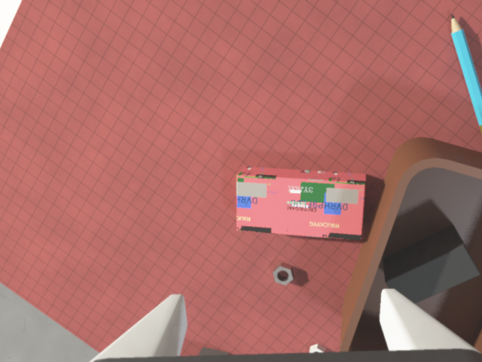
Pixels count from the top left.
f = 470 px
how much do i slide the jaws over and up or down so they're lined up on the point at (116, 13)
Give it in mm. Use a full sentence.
Centering the claw on the point at (116, 13) means moving it 156mm to the left and 79mm up.
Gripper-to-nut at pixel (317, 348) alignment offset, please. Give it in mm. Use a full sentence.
Lining up the fingers on the nut at pixel (317, 348) means moving them 41mm to the right and 261mm down.
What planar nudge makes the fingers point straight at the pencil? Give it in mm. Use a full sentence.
Aligning the claw with the pencil in the gripper frame takes 169mm to the right and 28mm up.
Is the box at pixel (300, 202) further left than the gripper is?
no
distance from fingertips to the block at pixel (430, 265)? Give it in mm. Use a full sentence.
From the fingertips, the distance to the block at pixel (430, 265) comes to 290mm.
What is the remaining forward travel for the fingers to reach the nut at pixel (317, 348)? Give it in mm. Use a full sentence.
To be level with the nut at pixel (317, 348), the gripper must still advance 273mm.
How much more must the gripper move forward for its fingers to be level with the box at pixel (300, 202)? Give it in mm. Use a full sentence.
The gripper's remaining advance to be level with the box at pixel (300, 202) is 270mm.
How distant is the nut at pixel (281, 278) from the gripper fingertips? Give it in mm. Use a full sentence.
From the end effector fingertips to the nut at pixel (281, 278) it is 344mm.
